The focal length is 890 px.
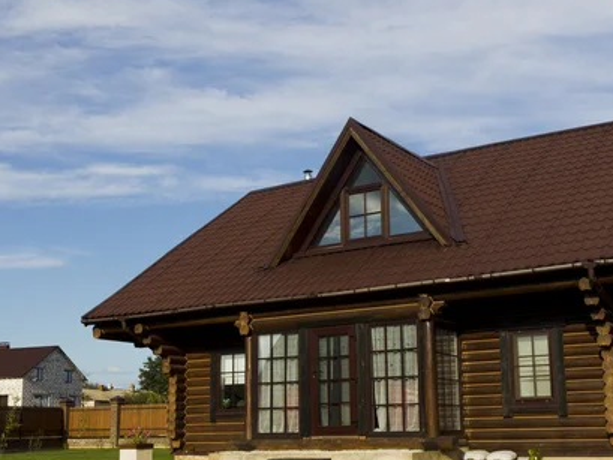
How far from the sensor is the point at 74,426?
1425 inches

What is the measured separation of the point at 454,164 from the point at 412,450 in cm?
738

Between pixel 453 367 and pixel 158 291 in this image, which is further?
pixel 158 291

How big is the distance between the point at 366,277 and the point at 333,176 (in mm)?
2691

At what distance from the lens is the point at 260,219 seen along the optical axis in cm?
2106

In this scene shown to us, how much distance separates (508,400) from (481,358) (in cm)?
88

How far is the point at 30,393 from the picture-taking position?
201ft

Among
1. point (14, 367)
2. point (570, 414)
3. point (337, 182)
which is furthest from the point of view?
point (14, 367)

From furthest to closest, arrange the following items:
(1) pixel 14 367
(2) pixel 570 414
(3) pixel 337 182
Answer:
(1) pixel 14 367, (3) pixel 337 182, (2) pixel 570 414

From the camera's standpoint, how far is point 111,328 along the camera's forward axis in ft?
62.7

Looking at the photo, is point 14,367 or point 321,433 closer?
point 321,433

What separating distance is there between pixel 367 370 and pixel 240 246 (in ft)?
18.9

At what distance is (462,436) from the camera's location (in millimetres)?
14878

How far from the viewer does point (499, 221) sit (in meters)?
15.6

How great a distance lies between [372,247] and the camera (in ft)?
54.3

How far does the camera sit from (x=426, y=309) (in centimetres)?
1434

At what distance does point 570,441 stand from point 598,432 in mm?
484

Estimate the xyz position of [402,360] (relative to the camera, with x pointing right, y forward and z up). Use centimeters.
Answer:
(161, 1478, -219)

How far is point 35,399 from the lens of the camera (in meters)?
61.7

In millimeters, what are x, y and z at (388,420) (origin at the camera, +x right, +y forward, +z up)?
(1382, 14737, -3196)

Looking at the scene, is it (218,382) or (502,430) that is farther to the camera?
(218,382)

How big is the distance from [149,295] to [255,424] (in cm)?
414

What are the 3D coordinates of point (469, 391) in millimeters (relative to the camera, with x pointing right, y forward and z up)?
(2802, 15011, -2778)
